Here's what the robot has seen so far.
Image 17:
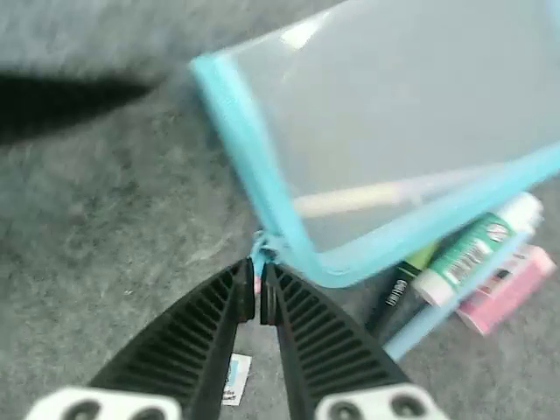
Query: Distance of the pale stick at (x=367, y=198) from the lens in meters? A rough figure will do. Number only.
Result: 0.22
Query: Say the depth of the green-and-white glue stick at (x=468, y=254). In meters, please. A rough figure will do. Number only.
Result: 0.22
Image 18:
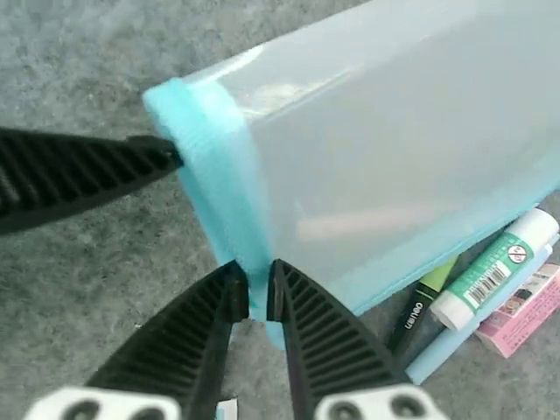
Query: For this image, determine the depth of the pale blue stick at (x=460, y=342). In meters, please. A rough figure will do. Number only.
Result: 0.22
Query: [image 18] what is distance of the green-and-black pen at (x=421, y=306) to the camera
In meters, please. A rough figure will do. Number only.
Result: 0.22
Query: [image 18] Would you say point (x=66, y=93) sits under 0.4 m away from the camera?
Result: yes
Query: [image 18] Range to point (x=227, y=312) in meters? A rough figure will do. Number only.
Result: 0.11
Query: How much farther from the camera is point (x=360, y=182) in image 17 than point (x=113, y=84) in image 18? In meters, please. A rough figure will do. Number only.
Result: 0.03
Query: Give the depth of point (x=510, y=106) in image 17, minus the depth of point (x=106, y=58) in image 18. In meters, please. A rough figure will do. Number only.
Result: 0.05
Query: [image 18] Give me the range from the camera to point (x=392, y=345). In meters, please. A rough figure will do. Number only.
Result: 0.22
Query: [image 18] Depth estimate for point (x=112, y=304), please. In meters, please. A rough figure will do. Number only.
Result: 0.19
